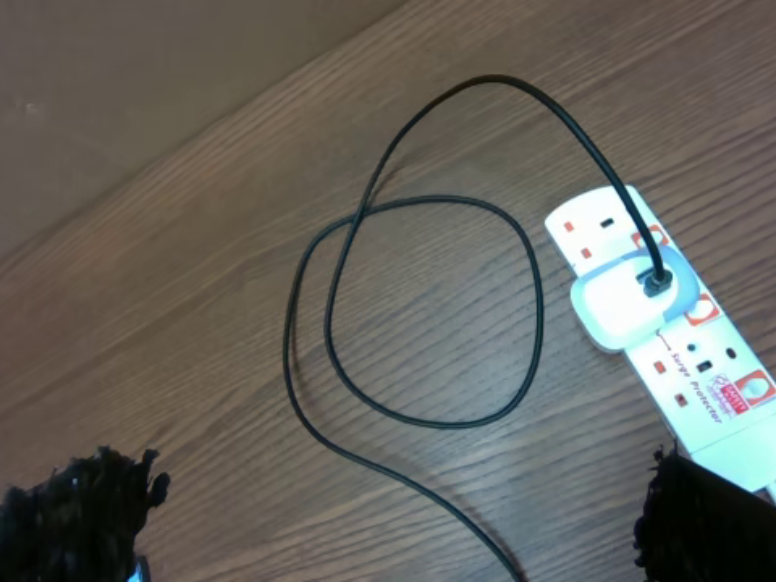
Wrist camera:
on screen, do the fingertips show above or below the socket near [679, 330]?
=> Below
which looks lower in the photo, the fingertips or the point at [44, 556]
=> The point at [44, 556]
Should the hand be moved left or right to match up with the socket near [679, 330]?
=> Right
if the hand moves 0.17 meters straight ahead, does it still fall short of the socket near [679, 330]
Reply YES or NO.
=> YES
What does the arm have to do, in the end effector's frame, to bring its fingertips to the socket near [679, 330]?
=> Right: 0.172 meters, then down: 0.087 meters, then forward: 0.213 meters
